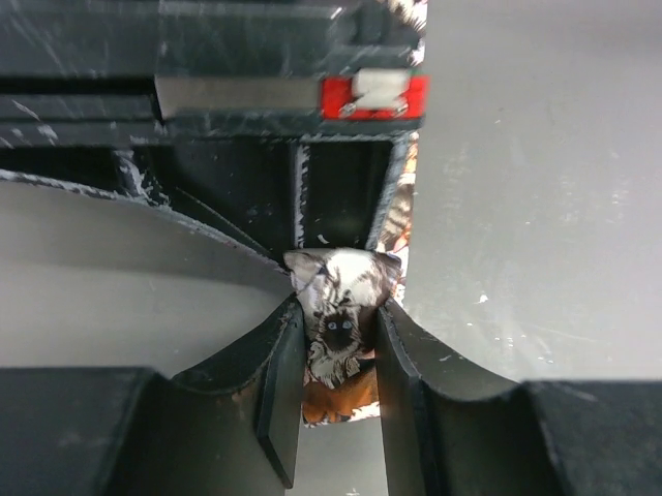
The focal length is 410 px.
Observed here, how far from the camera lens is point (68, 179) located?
8.3 cm

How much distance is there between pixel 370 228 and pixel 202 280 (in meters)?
0.071

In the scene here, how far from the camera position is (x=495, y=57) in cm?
17.3

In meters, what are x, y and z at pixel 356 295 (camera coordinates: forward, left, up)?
(0.121, -0.006, -0.014)

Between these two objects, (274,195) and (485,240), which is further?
(485,240)

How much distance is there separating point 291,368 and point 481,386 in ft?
0.210

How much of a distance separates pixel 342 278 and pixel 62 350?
106 mm

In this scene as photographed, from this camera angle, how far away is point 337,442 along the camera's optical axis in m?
0.157

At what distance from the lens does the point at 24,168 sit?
0.261ft

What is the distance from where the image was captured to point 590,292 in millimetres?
176

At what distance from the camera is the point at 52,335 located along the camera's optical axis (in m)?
0.143

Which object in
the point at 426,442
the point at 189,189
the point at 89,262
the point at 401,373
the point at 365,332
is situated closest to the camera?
the point at 426,442

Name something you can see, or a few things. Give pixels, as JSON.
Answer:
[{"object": "tie", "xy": [347, 277]}]

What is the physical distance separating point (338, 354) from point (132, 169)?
0.078 meters

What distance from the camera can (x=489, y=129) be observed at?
172mm

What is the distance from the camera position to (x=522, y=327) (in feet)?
0.558

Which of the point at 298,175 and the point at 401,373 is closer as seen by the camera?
the point at 401,373

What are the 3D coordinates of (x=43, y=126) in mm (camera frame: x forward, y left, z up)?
(73, 53, 22)
